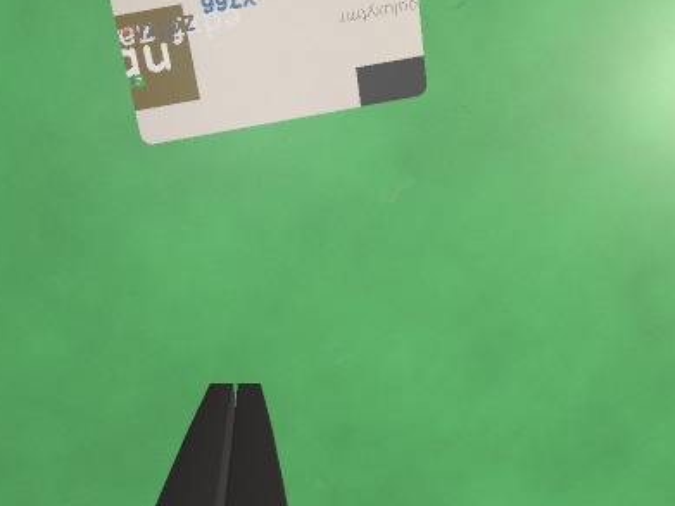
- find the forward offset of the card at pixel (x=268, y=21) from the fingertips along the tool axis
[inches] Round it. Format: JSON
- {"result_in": 3}
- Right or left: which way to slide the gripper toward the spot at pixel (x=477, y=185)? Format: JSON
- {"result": "right"}
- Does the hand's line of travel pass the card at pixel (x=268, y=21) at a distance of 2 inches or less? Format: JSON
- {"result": false}
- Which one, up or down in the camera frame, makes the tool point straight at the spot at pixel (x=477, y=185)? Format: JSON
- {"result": "up"}
